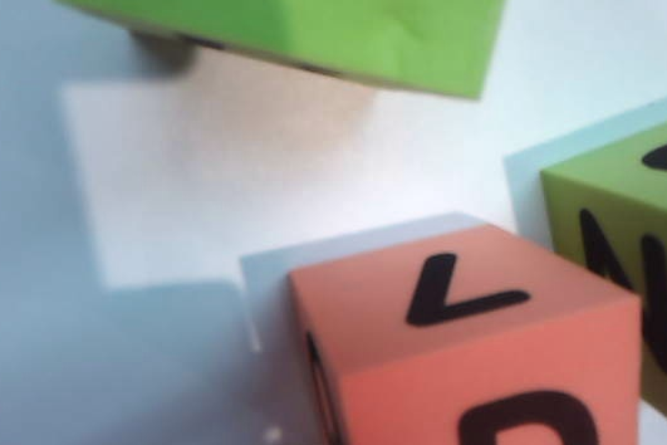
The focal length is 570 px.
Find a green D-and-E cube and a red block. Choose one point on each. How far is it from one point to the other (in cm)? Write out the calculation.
Green D-and-E cube: at (386, 18), depth ≈ 7.0 cm
Red block: at (476, 358), depth ≈ 8.2 cm
Difference across the image ≈ 4.6 cm
Depth difference = 8.2 − 7.0 = 1.2 cm
Total distance = √(difference across the image² + depth difference²) = √(4.6² + 1.2²) = 4.8 cm
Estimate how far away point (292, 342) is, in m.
0.135
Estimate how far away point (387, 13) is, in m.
0.070
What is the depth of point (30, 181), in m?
0.111
